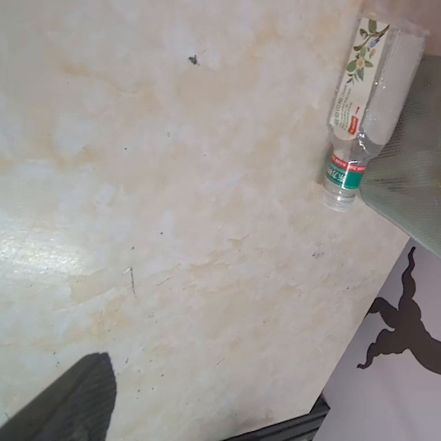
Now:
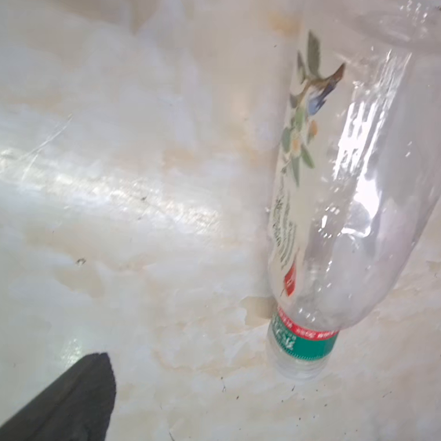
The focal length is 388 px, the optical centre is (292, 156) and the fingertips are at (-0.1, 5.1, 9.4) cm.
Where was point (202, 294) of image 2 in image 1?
[26, 274]
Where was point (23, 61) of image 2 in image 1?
out of view
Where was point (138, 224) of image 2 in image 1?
out of view
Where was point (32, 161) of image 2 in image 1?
out of view
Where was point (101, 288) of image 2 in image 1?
out of view
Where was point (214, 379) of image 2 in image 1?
[46, 355]
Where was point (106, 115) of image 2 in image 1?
out of view
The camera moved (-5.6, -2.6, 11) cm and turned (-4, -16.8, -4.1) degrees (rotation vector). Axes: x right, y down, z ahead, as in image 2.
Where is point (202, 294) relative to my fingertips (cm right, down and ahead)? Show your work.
Same point in image 1: (26, 274)
Lens distortion: small
Corrected for the turn = (26, 274) rotated by (4, 16.8, 4.1) degrees = (166, 218)
Parallax in y = 218 − 294 = -76 px
Pixels from centre = 218 − 156 = 62 px
Depth = (focal length × move down − pixels from centre × move ahead) ÷ parallax = (388 × (-2.6) − 62 × 11) ÷ (-76) = (-1008.8 − 682) ÷ (-76) = -1690.8 ÷ (-76) = 22.2 cm
Right of the camera ≈ -5.1 cm
Down from the camera ≈ 7.4 cm
Offset = (right, down, depth) − fingertips = (-5.1, 7.4, 22.2) − (-0.1, 5.1, 9.4) = (-5.0, 2.3, 12.8) cm
Would the fingertips close on that exact spot? no
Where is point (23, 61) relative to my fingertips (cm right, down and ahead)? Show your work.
Same point in image 1: out of view, so can't triangulate
Estimated depth ≈ 13.4 cm
Right of the camera ≈ -9.3 cm
Down from the camera ≈ -3.1 cm
Offset = (right, down, depth) − fingertips = (-9.3, -3.1, 13.4) − (-0.1, 5.1, 9.4) = (-9.2, -8.2, 4.0) cm
Would the fingertips close on that exact spot? no
